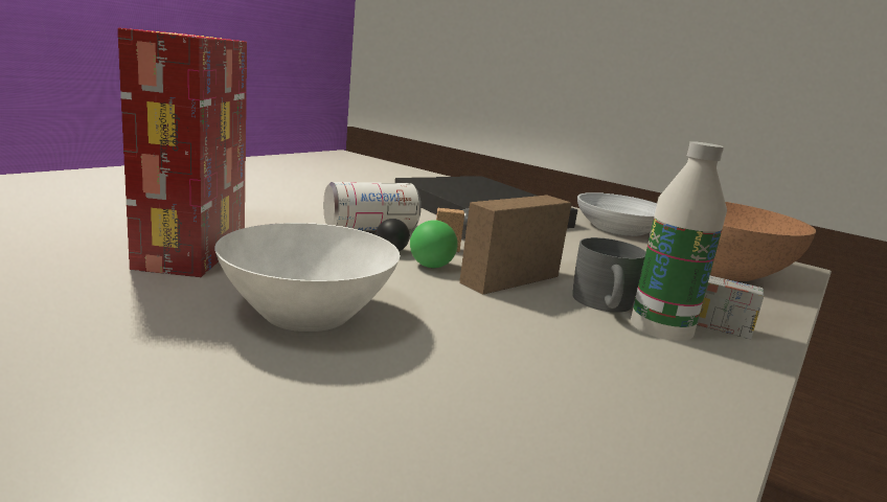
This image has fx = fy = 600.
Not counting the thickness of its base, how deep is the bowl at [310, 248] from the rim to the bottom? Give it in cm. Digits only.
5.7
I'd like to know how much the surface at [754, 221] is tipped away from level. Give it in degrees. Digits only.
77
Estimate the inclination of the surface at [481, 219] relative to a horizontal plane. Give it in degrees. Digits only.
90
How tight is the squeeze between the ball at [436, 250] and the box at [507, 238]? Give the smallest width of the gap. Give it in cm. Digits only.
2.8
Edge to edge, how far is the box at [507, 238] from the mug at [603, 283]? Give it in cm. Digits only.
3.7
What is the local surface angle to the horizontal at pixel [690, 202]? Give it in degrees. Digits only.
64
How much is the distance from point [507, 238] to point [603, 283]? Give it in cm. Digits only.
11.1
